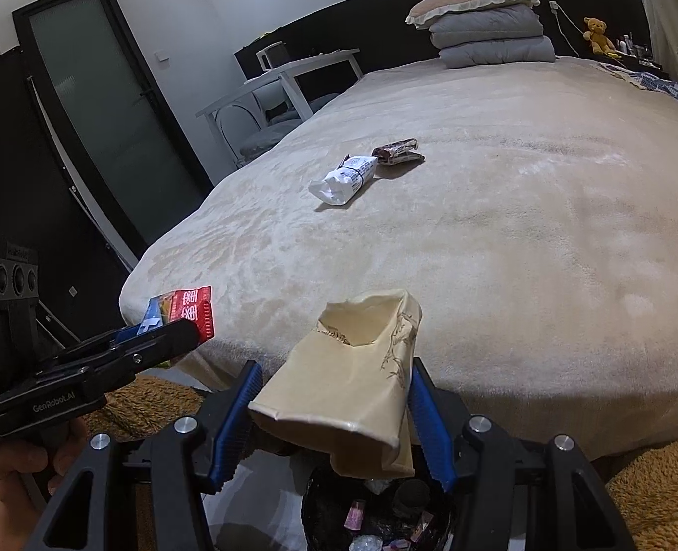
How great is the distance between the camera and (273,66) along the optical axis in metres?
1.639

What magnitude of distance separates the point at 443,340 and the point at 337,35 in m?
2.149

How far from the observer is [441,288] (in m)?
0.216

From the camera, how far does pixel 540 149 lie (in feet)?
0.957

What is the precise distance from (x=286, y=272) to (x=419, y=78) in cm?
115.1

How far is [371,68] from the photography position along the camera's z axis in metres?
1.682

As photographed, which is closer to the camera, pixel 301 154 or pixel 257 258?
pixel 257 258

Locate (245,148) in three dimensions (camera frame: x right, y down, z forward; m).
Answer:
(-0.493, -0.687, 1.479)

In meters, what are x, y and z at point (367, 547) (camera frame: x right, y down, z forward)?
(0.054, 0.470, 0.369)

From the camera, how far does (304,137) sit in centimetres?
65.6

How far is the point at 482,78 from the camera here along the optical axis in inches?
28.29

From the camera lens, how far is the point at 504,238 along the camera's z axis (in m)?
0.222

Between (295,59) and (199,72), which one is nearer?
(199,72)

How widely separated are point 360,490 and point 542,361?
0.486m

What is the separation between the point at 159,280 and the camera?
1.253 feet

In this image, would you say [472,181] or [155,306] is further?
[472,181]

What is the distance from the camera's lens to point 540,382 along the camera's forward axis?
152mm

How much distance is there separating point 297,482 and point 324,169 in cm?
61.9

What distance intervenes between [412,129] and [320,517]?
67.6 centimetres

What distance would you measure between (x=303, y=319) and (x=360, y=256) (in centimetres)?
7.6

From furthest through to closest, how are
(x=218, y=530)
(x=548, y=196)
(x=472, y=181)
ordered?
1. (x=218, y=530)
2. (x=472, y=181)
3. (x=548, y=196)

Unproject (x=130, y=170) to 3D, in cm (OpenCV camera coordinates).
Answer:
(-109.9, -57.7, 127.3)

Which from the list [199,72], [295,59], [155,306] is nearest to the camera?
[155,306]
